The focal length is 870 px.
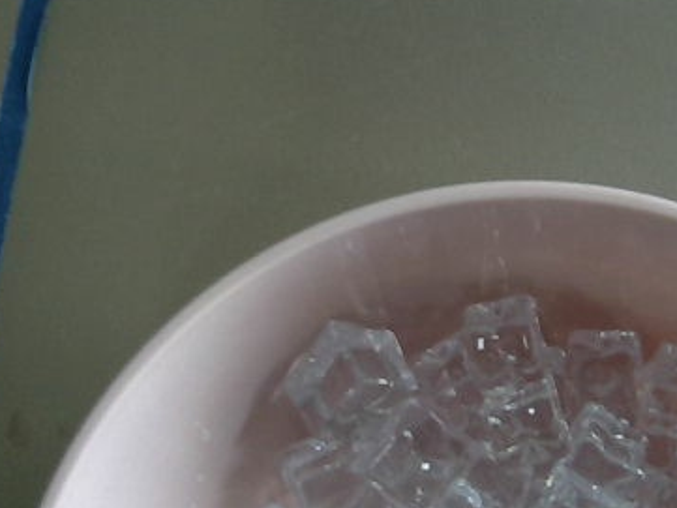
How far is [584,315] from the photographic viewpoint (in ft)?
0.72

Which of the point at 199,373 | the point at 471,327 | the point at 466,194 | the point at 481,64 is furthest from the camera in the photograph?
the point at 481,64

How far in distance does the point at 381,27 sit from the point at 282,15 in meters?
0.03

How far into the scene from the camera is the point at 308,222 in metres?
0.27

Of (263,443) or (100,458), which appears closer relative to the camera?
(100,458)

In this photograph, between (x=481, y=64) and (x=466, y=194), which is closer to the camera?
(x=466, y=194)

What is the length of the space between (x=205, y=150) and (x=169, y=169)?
0.01 metres

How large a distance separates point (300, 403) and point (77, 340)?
0.295 feet

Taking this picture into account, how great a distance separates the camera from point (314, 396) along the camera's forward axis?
22.6 centimetres

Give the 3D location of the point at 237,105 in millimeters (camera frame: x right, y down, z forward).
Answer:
(-32, -47, 280)

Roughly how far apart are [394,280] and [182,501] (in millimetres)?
76

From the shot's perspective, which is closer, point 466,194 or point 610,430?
point 466,194

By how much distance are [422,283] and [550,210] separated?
4.8 centimetres

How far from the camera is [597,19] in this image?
0.27m

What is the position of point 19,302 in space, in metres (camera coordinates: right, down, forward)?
(-0.100, 0.015, 0.284)

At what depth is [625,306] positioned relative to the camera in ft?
0.69

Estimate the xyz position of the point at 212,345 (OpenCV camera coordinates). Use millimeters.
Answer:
(-27, 20, 194)

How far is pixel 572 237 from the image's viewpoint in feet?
0.61

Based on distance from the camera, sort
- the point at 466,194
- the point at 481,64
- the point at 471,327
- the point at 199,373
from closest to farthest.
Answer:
1. the point at 466,194
2. the point at 199,373
3. the point at 471,327
4. the point at 481,64

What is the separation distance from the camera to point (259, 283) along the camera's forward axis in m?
0.19

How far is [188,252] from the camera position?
0.28 m

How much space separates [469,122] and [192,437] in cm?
12.8

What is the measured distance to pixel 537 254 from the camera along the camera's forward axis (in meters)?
0.20
